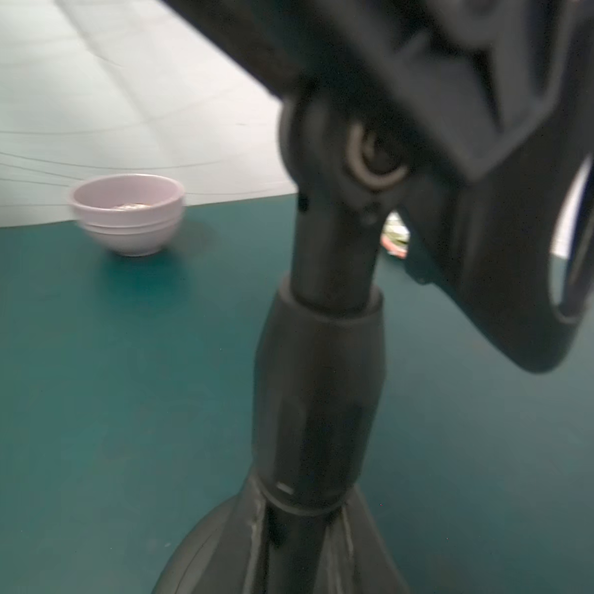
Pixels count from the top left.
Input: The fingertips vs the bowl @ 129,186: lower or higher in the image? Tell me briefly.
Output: The fingertips are lower in the image.
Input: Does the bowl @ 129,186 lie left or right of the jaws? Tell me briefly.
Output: The lateral correction needed for the bowl @ 129,186 is to the left.
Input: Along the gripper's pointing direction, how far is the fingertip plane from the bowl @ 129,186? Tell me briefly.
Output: Along the tool axis, the bowl @ 129,186 sits beyond the tool tip by 38.3 centimetres.
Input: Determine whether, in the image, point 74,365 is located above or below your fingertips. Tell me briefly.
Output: In the image, point 74,365 is above the fingertips.
